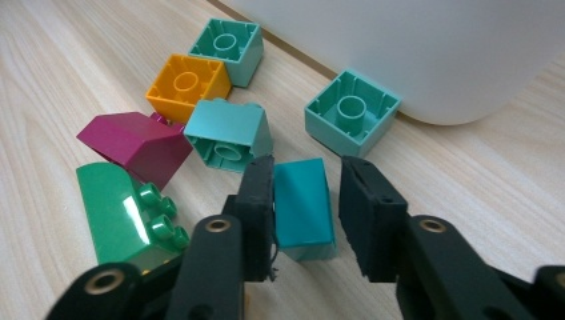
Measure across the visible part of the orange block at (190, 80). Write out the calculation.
Physical span ≈ 4.2 cm
Edge pixels: (152, 105), (221, 62)
Span in pixels = sqrt((221 - 152)^2 + (105 - 62)^2) = 81 px
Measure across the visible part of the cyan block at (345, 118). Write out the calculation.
Physical span ≈ 3.6 cm
Edge pixels: (325, 146), (372, 84)
Span in pixels = sqrt((372 - 325)^2 + (146 - 84)^2) = 78 px
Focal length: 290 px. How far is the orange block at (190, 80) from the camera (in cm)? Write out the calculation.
Distance = focal length * physical span / span in pixels = 290 * 4.2 / 81 = 15.0 cm
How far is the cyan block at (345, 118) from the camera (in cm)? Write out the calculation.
Distance = focal length * physical span / span in pixels = 290 * 3.6 / 78 = 13.4 cm
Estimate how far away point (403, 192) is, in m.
0.133
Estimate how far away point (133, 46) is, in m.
0.200
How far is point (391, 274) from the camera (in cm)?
7.7
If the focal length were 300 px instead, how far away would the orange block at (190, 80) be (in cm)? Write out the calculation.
Distance = focal length * physical span / span in pixels = 300 * 4.2 / 81 = 15.6 cm
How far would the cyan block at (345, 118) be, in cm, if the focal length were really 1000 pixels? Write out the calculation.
Distance = focal length * physical span / span in pixels = 1000 * 3.6 / 78 = 46.2 cm
